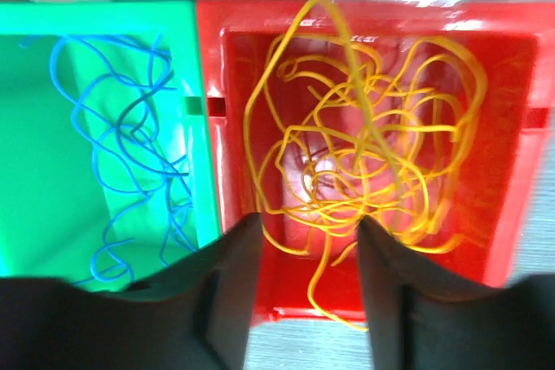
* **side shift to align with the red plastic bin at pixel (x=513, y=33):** right 6.2cm
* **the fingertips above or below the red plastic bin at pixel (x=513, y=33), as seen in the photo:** below
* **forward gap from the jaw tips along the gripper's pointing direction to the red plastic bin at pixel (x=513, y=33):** 1.7cm
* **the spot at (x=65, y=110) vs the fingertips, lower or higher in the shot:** higher
